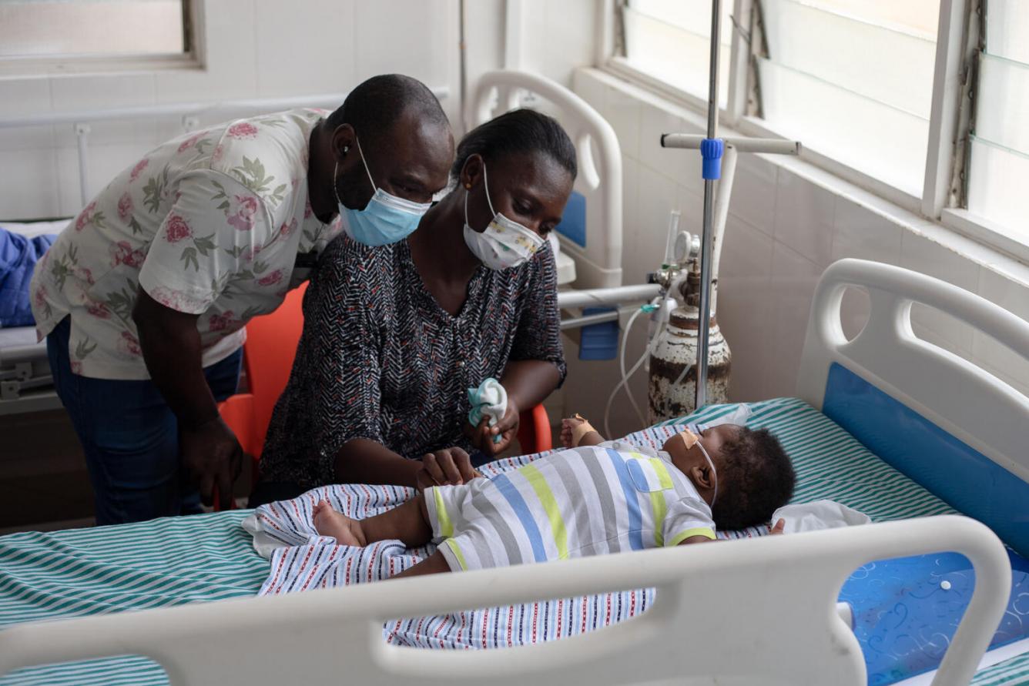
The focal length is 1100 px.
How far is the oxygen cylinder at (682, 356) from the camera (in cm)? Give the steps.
Opposite edges: (689, 272), (689, 414)
Actual size ≈ 34.9 cm
Size in the image = 414 - 272 = 142 px
Depth = focal length × actual size / size in the image = 1100 × 34.9 / 142 = 270.4 cm
